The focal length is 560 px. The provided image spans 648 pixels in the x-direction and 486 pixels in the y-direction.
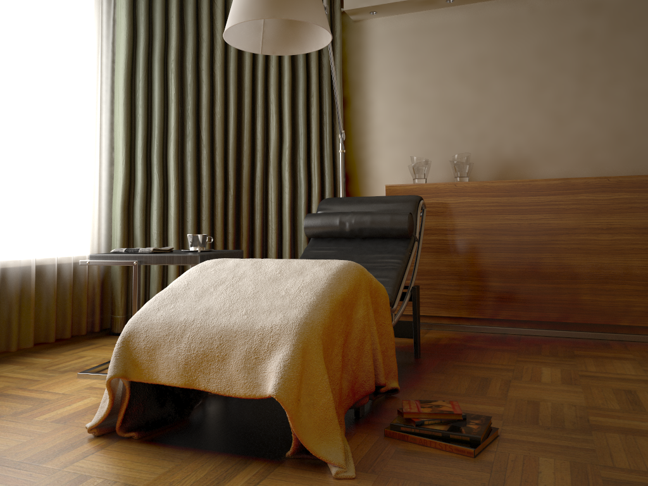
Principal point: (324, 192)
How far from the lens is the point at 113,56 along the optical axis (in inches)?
136

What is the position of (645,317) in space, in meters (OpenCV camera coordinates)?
(1.72, 0.67, 2.99)

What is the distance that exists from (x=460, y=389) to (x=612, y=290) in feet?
4.63

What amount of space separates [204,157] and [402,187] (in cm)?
126

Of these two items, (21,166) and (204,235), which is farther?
(21,166)

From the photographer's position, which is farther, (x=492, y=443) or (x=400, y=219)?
(x=400, y=219)

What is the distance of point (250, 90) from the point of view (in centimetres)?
371

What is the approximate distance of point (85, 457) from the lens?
1.53 metres

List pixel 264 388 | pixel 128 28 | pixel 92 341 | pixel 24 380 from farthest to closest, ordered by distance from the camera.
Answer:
pixel 128 28 → pixel 92 341 → pixel 24 380 → pixel 264 388

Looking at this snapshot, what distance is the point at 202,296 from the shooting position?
5.71 ft

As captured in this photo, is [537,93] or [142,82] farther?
[537,93]

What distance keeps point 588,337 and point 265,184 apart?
2174 millimetres

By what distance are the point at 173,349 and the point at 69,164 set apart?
1887mm

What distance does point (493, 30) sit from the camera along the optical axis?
380 cm

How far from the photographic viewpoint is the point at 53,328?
293 centimetres

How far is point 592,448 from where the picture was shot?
1563 millimetres

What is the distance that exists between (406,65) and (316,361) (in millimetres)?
2937

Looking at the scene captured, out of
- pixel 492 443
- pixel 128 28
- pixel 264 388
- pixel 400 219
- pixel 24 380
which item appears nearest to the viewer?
pixel 264 388

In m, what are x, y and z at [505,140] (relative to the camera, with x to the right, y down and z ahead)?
(1.21, -0.35, 3.73)

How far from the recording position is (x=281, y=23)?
252 cm

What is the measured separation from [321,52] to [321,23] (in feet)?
5.84

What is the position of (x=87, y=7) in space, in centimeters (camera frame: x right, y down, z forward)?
(-137, -107, 325)

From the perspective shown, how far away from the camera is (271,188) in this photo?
3.76m
